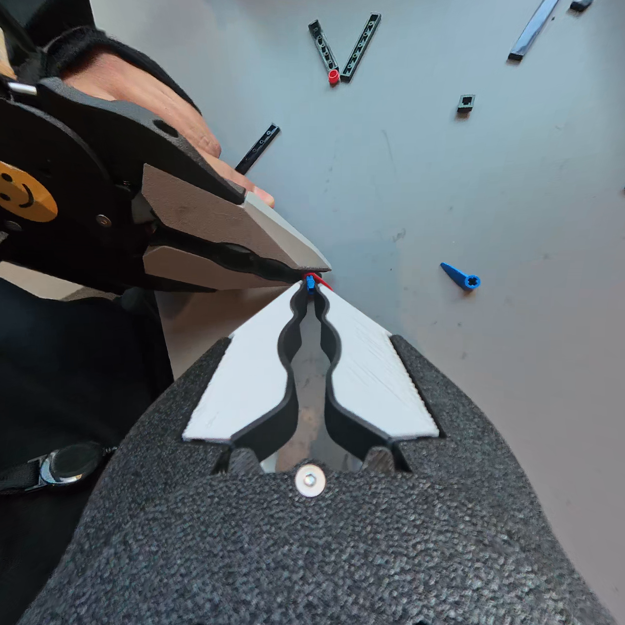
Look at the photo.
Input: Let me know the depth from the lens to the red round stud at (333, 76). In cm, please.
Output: 18.2
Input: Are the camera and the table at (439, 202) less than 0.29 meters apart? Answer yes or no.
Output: Yes.
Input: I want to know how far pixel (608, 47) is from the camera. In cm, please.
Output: 14.2
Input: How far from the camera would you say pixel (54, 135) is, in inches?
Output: 3.7
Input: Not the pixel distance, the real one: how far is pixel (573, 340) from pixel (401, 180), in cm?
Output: 12.8
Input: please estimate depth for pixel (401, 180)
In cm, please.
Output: 16.6
